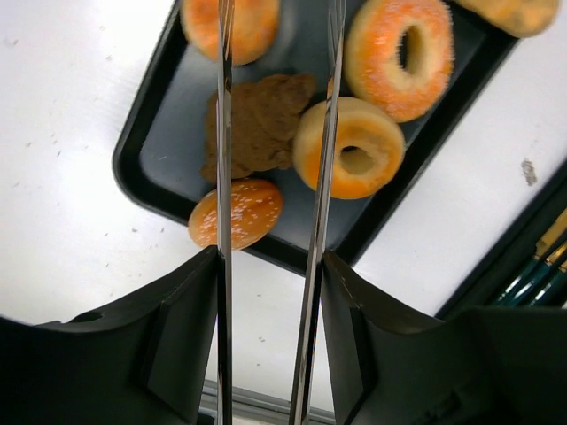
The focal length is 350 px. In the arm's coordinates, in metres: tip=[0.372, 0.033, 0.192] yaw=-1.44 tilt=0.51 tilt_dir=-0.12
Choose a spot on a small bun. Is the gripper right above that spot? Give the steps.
Small bun: at (257, 199)
Where the gripper would land: (253, 170)
Offset right in the image ≈ 0.003 m
Offset up in the image ≈ -0.025 m
Image right, in the arm's axes = (cos(yaw), sin(yaw)) = (cos(-1.44), sin(-1.44)) = (0.130, -0.991)
Image up, in the arm's axes = (-sin(yaw), cos(yaw)) = (0.991, 0.130)
Move = offset right · image right + offset up · image up = 0.003 · (0.130, -0.991) + (-0.025) · (0.991, 0.130) = (-0.024, -0.006) m
Goal = tip + move = (0.372, 0.033) + (-0.024, -0.006) = (0.348, 0.027) m
Distance to move = √((-0.024)² + (-0.006)²) = 0.025 m
Lined up (within 0.02 m)? 0.025 ≥ 0.02, so no
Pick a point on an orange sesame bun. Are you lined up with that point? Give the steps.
Orange sesame bun: at (406, 92)
Where the gripper would land: (253, 170)
Offset right in the image ≈ 0.120 m
Offset up in the image ≈ 0.058 m
Image right, in the arm's axes = (cos(yaw), sin(yaw)) = (cos(-1.44), sin(-1.44)) = (0.130, -0.991)
Image up, in the arm's axes = (-sin(yaw), cos(yaw)) = (0.991, 0.130)
Move = offset right · image right + offset up · image up = 0.120 · (0.130, -0.991) + 0.058 · (0.991, 0.130) = (0.073, -0.111) m
Goal = tip + move = (0.372, 0.033) + (0.073, -0.111) = (0.445, -0.078) m
Distance to move = √(0.073² + (-0.111)²) = 0.133 m
Lined up (within 0.02 m)? 0.133 ≥ 0.02, so no
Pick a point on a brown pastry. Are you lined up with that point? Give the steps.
Brown pastry: at (268, 105)
Where the gripper would land: (253, 170)
Offset right in the image ≈ 0.011 m
Offset up in the image ≈ 0.051 m
Image right, in the arm's axes = (cos(yaw), sin(yaw)) = (cos(-1.44), sin(-1.44)) = (0.130, -0.991)
Image up, in the arm's axes = (-sin(yaw), cos(yaw)) = (0.991, 0.130)
Move = offset right · image right + offset up · image up = 0.011 · (0.130, -0.991) + 0.051 · (0.991, 0.130) = (0.052, -0.004) m
Goal = tip + move = (0.372, 0.033) + (0.052, -0.004) = (0.424, 0.029) m
Distance to move = √(0.052² + (-0.004)²) = 0.052 m
Lined up (within 0.02 m)? 0.052 ≥ 0.02, so no
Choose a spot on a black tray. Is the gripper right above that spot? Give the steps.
Black tray: at (160, 150)
Where the gripper would land: (253, 170)
Offset right in the image ≈ -0.077 m
Offset up in the image ≈ 0.009 m
Image right, in the arm's axes = (cos(yaw), sin(yaw)) = (cos(-1.44), sin(-1.44)) = (0.130, -0.991)
Image up, in the arm's axes = (-sin(yaw), cos(yaw)) = (0.991, 0.130)
Move = offset right · image right + offset up · image up = -0.077 · (0.130, -0.991) + 0.009 · (0.991, 0.130) = (-0.001, 0.077) m
Goal = tip + move = (0.372, 0.033) + (-0.001, 0.077) = (0.371, 0.110) m
Distance to move = √((-0.001)² + 0.077²) = 0.077 m
Lined up (within 0.02 m)? 0.077 ≥ 0.02, so no
